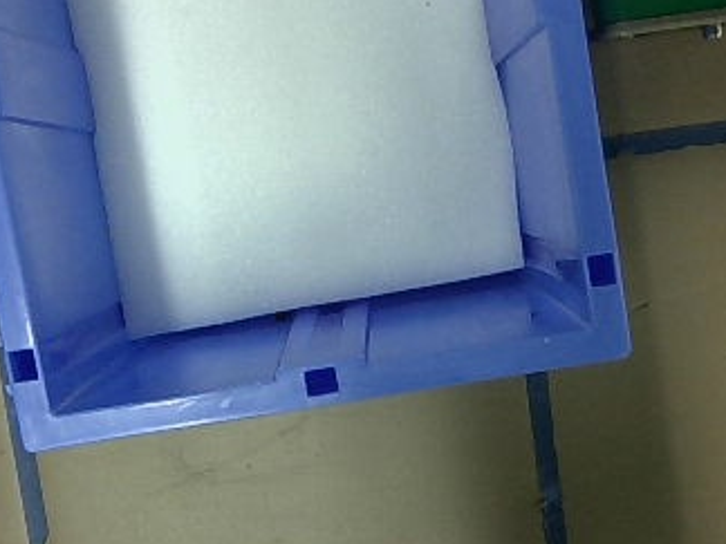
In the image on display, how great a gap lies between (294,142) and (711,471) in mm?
258

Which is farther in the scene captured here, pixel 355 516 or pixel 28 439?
pixel 355 516

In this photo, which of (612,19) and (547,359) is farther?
(612,19)

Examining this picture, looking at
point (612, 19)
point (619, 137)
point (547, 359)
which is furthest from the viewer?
point (619, 137)

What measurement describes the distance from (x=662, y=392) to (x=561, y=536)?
0.09 meters

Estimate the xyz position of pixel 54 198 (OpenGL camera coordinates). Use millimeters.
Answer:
(-121, 29, -406)

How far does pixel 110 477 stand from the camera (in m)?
0.51

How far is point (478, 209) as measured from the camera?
18.05 inches

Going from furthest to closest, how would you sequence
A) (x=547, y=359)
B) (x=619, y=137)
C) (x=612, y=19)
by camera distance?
(x=619, y=137)
(x=612, y=19)
(x=547, y=359)

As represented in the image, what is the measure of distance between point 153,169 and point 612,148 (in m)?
0.21

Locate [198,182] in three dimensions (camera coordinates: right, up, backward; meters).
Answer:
(-0.073, 0.040, -0.459)

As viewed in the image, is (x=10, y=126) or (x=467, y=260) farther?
(x=467, y=260)

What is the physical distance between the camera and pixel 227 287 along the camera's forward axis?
46.4 centimetres

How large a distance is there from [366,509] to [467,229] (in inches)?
5.99

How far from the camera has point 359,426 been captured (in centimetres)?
50.5

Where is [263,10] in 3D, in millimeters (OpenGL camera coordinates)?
(-43, 113, -447)

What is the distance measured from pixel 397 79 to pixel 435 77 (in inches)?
0.65

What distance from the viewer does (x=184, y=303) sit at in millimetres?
465

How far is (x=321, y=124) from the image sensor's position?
454 millimetres

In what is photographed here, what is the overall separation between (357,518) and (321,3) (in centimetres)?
24.7

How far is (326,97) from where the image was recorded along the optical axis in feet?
1.48

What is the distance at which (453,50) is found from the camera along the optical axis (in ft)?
1.48

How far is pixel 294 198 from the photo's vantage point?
0.46 meters
